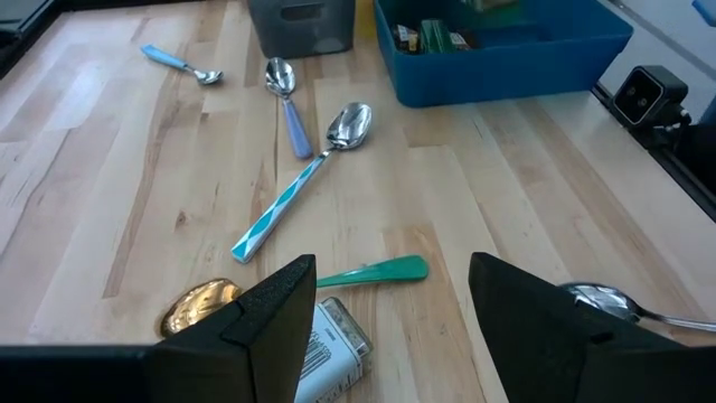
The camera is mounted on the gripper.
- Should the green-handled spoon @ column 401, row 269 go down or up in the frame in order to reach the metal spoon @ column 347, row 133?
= up
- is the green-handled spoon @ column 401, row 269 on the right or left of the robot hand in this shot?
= right
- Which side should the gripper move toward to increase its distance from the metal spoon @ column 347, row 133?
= right
